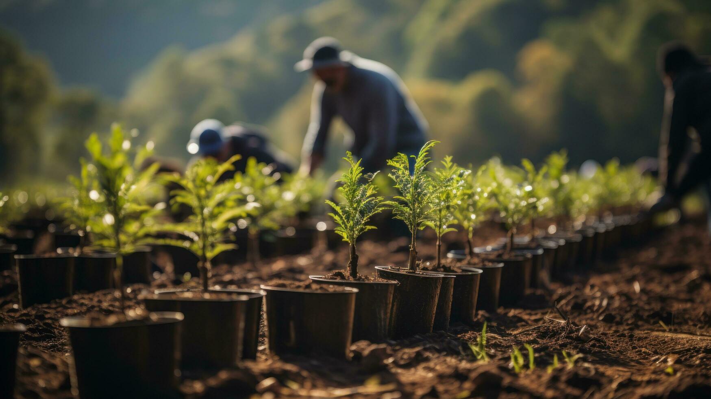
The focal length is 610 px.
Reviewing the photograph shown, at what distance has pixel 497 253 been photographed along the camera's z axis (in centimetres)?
479

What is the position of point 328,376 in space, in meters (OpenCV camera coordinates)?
(-0.11, 0.70, 2.45)

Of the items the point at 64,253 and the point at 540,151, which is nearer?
the point at 64,253

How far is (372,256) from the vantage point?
21.4 feet

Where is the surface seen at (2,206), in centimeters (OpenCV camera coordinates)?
(-283, 6, 493)

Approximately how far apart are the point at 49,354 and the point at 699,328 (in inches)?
157

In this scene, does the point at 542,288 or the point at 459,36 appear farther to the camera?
the point at 459,36

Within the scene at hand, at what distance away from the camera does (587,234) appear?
7.39 m

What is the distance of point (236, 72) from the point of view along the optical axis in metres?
74.4

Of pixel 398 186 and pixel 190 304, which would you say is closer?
pixel 190 304

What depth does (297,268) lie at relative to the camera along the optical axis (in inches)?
222

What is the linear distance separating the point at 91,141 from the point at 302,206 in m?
5.23

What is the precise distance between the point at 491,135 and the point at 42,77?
2902 centimetres

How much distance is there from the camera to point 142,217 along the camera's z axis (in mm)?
2676

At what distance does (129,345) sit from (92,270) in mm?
2472

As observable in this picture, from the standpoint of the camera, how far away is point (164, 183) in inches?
139

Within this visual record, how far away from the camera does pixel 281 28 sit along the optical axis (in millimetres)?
78438

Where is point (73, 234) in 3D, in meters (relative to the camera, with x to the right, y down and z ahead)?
(-2.57, 0.32, 5.60)

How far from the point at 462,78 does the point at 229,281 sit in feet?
174

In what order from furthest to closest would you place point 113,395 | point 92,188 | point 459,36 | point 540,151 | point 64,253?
point 459,36, point 540,151, point 64,253, point 92,188, point 113,395

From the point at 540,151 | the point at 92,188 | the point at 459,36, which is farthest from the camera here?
the point at 459,36

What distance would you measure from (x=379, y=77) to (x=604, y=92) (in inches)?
1391

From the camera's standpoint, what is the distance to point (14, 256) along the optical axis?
187 inches
